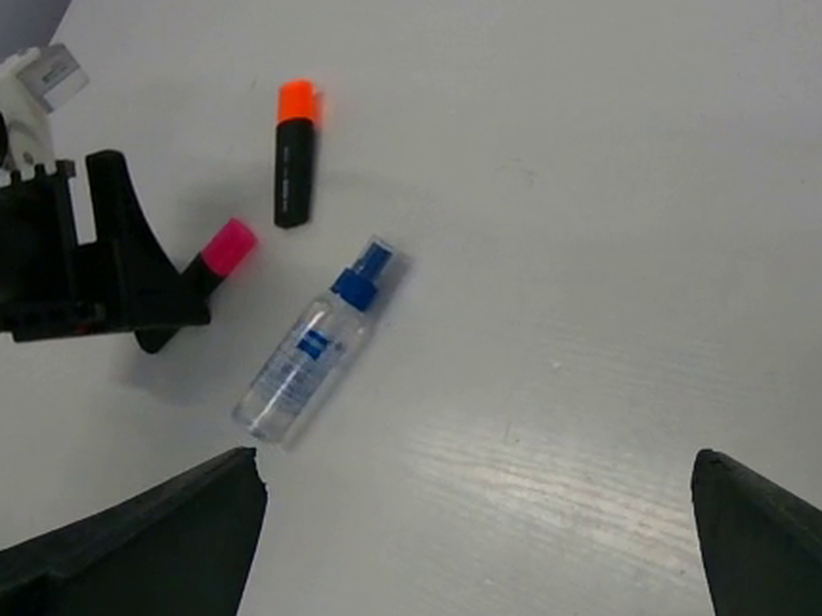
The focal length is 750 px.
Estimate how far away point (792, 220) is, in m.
0.347
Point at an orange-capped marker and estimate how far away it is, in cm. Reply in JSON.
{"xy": [299, 117], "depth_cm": 49.2}
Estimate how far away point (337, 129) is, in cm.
49.3
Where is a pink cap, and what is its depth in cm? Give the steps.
Location: (234, 242)
Endpoints: (209, 269), (248, 226)
Apparent size = √((248 - 209)² + (269 - 226)²) = 58 px
Actual size ≈ 3.7 cm
Distance from the camera = focal length · actual size / apparent size = 750 · 3.7 / 58 = 47.8 cm
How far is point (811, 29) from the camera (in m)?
0.373
